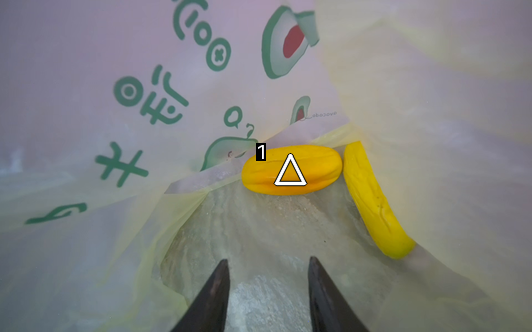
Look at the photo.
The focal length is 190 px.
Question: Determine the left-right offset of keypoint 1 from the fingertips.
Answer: From here, 2.9 cm right.

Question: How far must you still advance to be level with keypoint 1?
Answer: Roughly 12.7 cm.

